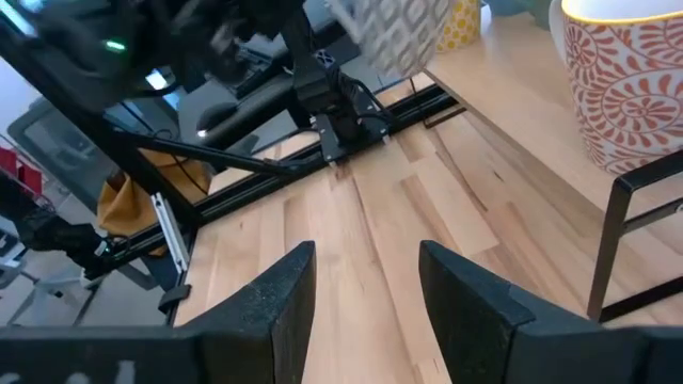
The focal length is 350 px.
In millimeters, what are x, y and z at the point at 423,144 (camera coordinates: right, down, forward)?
(142, -84, 576)

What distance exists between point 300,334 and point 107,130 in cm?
60.9

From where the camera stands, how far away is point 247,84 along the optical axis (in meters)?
0.975

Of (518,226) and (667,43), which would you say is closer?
(667,43)

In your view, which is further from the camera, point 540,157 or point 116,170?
point 116,170

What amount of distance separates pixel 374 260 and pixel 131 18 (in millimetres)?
355

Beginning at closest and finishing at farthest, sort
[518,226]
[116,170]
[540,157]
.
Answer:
[540,157] < [518,226] < [116,170]

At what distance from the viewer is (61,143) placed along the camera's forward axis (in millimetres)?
1174

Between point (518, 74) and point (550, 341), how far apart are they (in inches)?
14.19

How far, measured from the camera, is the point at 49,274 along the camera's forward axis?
250.4 cm

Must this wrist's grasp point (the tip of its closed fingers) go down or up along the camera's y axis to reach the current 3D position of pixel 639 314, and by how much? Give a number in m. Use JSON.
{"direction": "down", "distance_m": 0.082}

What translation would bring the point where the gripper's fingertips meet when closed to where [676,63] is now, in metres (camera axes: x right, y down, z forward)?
(0.139, -0.077, 0.042)

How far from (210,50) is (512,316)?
0.268 m

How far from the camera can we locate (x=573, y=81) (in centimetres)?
19.3

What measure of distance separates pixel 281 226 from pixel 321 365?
0.260 meters

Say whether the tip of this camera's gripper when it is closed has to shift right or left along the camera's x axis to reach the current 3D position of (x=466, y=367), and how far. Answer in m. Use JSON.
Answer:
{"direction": "right", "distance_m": 0.018}

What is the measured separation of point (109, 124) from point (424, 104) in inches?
21.06

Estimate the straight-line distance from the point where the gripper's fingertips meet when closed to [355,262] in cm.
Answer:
35.7

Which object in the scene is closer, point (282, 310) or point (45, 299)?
point (282, 310)

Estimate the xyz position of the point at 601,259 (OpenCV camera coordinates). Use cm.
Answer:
(17.7, 4.4, 22.9)

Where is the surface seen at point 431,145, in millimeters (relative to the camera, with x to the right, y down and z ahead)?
(153, -80, 564)

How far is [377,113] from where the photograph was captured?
648mm

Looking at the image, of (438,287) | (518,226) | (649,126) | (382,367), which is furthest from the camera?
(518,226)

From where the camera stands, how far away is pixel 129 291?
2224 millimetres

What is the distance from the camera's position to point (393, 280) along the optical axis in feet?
1.360

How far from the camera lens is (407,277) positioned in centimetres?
40.7

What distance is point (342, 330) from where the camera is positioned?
0.395m
